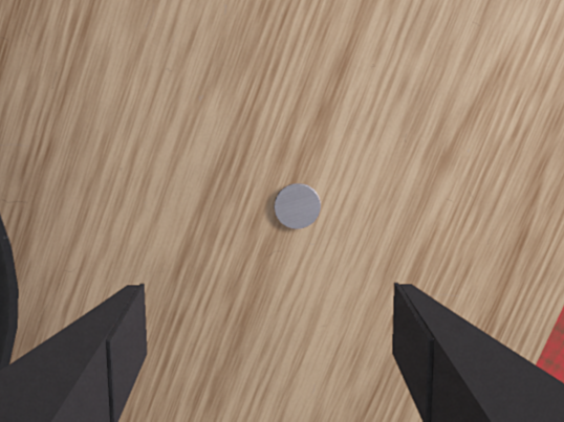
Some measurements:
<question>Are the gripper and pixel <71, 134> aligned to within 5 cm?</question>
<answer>Nope.</answer>
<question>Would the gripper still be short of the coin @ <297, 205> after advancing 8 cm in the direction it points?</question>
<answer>Yep.</answer>
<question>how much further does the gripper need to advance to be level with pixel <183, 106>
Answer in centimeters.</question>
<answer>12.3 cm or so.</answer>
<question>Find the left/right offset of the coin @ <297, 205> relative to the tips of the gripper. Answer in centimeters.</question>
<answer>Best guess: 1.2 cm right.</answer>
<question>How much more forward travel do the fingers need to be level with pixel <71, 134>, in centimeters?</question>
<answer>I'd say 12.2 cm.</answer>
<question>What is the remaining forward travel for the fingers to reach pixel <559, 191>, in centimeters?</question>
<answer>About 13.0 cm along the axis.</answer>
